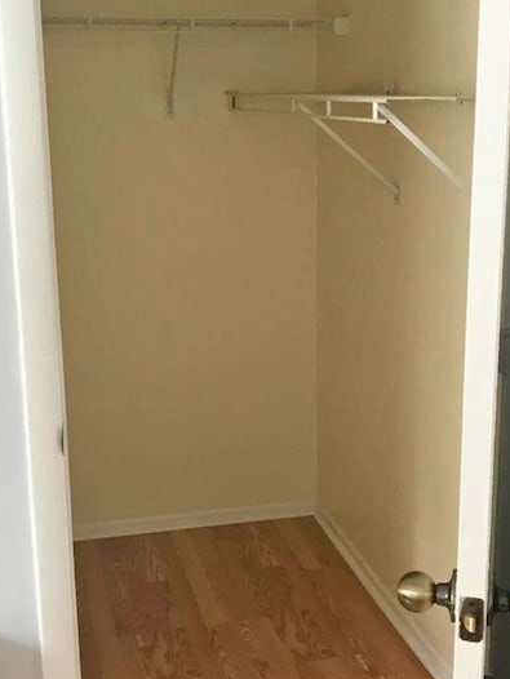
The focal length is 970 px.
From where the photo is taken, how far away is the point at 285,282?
11.4 feet

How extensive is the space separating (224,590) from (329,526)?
547 mm

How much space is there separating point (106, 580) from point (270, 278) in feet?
3.82

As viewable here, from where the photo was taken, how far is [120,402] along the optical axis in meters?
3.41

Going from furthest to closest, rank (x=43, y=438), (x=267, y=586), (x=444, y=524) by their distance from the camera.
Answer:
1. (x=267, y=586)
2. (x=444, y=524)
3. (x=43, y=438)

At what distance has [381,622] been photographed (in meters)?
2.91

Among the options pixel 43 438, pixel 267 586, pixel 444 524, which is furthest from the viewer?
pixel 267 586

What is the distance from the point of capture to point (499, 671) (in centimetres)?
211

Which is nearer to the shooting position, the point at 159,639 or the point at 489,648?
the point at 489,648

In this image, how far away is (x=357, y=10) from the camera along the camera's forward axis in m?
2.92

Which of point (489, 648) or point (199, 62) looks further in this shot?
point (199, 62)

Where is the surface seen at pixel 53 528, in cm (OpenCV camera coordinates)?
(-38, 35, 182)

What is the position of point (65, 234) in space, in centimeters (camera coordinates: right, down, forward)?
(-63, -35, 322)

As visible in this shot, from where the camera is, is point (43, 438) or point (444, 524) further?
point (444, 524)

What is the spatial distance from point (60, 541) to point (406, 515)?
48.8 inches

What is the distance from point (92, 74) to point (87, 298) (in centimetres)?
74

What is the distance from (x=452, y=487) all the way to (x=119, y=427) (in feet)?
4.52

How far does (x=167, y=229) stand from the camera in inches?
130

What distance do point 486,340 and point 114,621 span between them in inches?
75.2

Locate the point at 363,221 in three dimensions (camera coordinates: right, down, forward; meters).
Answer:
(0.33, -0.36, 2.98)

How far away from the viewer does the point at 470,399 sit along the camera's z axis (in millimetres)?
1424

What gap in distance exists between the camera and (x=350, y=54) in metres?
2.99

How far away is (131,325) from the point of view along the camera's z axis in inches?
132
